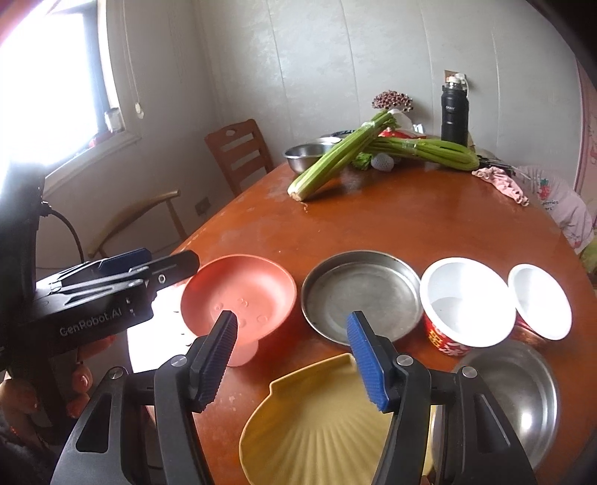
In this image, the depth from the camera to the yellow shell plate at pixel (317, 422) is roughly 15 cm.
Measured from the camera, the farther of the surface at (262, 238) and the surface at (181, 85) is the surface at (181, 85).
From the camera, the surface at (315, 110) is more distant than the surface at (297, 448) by 94 cm.
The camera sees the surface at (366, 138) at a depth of 50 cm.
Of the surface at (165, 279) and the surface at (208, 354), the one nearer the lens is the surface at (208, 354).
